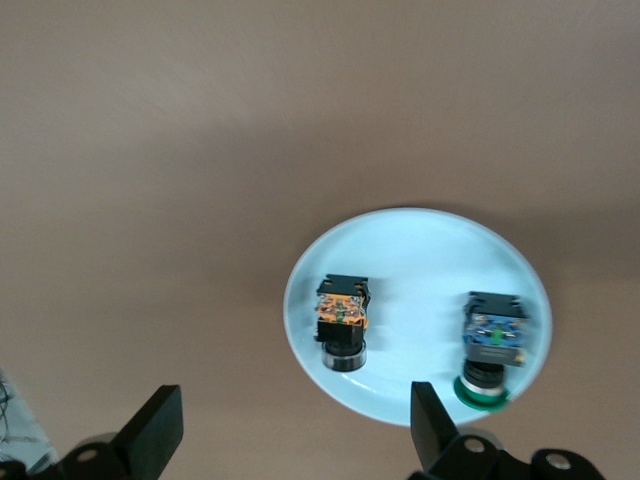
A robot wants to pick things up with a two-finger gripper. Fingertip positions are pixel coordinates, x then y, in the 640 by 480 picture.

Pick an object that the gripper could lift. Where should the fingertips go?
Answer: [[275, 301], [384, 314]]

